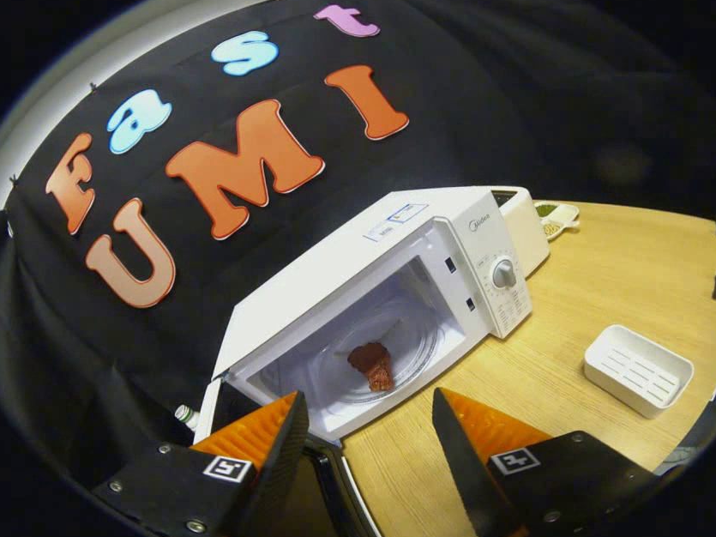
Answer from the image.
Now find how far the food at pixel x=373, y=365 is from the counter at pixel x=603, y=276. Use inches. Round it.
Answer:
17 in
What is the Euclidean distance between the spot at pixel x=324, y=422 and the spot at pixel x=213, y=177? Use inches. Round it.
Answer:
26 in
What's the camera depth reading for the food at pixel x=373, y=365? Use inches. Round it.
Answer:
17 in
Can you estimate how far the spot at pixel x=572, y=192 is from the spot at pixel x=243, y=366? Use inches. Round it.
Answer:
46 in
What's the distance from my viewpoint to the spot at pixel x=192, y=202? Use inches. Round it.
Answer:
24 in
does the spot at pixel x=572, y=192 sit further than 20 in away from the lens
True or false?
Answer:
true
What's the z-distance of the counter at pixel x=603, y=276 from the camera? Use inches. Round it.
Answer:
14 in
